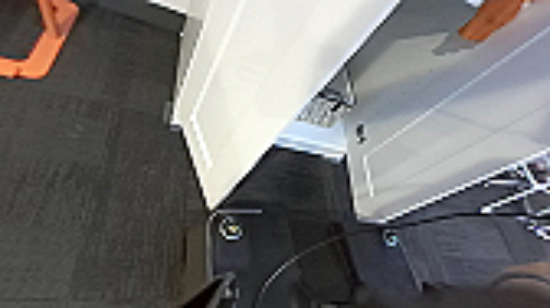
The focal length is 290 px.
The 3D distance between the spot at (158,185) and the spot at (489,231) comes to 185 cm.
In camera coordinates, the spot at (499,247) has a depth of 168 cm.
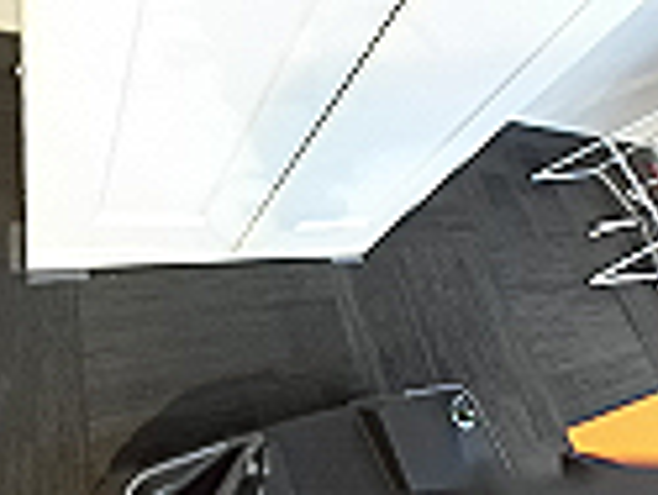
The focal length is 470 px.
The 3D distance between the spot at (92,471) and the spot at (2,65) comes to 89 cm.
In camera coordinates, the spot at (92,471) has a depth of 78 cm.
